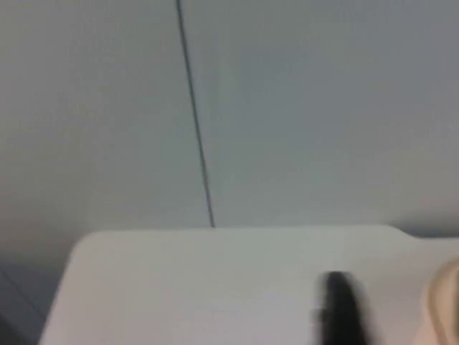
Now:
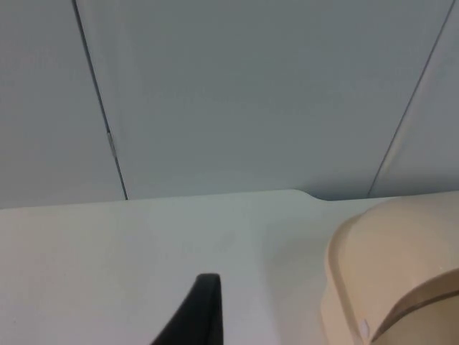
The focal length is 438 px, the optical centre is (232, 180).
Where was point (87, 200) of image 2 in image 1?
[176, 224]
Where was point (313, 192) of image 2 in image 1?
[404, 229]
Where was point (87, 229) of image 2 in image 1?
[174, 253]
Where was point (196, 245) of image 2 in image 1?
[280, 276]
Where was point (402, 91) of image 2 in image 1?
out of view
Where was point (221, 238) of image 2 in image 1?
[306, 272]
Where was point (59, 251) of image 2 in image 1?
[149, 272]
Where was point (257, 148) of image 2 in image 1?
[347, 181]
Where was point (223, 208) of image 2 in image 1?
[308, 239]
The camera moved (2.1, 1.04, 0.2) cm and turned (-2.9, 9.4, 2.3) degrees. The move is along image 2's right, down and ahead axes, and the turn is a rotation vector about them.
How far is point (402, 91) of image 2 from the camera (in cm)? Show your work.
Match in image 1: out of view, so can't triangulate
Depth: about 57.3 cm
